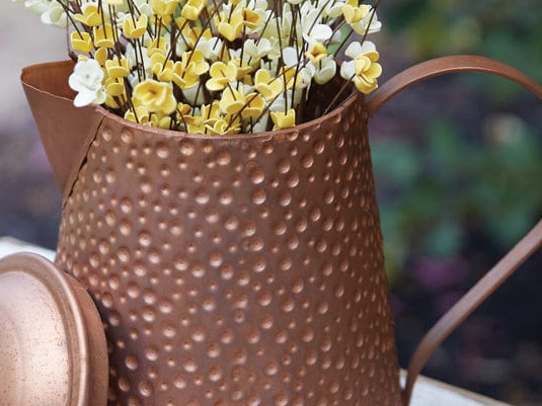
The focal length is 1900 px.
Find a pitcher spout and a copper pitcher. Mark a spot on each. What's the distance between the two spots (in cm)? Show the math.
Pitcher spout: at (60, 119), depth ≈ 91.4 cm
Copper pitcher: at (244, 311), depth ≈ 88.9 cm
Offset across the image ≈ 12.6 cm
Depth offset = 91.4 − 88.9 = 2.5 cm
Distance = √(offset across the image² + depth offset²) = √(12.6² + 2.5²) = 12.8 cm
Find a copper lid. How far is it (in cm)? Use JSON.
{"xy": [18, 398], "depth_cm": 89.6}
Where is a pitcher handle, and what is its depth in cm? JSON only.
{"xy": [526, 241], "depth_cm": 94.9}
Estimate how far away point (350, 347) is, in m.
0.917
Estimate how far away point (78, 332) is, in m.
0.888
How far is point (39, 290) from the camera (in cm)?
91.5
